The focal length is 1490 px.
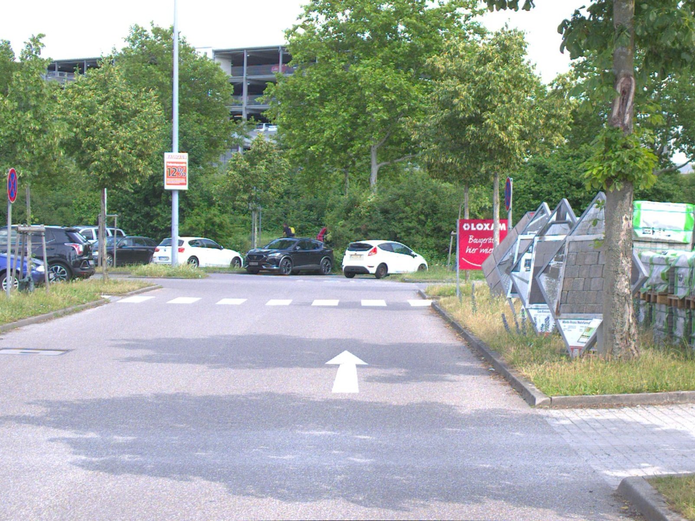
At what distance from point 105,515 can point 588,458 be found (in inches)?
139

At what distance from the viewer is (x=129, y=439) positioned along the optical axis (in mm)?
10787

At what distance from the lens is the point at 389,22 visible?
73.4m

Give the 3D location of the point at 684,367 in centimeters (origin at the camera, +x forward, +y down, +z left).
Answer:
(1381, 99, -313)

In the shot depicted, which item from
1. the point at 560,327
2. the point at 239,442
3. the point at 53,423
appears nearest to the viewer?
the point at 239,442

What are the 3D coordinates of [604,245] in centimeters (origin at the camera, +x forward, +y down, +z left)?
(1585, -15, -275)

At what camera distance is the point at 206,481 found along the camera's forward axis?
900cm

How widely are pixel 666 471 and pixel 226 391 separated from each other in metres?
5.34

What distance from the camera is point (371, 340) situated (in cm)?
2045

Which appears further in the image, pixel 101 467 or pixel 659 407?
pixel 659 407

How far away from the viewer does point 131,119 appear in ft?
118

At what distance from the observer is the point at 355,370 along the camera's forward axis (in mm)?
15976

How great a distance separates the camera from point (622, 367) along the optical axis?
45.5ft

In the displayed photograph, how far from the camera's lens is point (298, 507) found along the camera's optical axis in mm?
8219

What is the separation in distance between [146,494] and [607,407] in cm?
518

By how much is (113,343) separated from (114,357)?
2.15 metres

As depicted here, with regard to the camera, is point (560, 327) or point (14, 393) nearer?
point (14, 393)

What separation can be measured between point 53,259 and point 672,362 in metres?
21.5

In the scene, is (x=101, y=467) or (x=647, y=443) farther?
(x=647, y=443)

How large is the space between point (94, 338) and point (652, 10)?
9294mm

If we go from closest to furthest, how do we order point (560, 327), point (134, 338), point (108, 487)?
point (108, 487), point (560, 327), point (134, 338)

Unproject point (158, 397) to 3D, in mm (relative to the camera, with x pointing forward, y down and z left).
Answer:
(13390, 1223, 1700)

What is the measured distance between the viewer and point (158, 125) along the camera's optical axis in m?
35.4
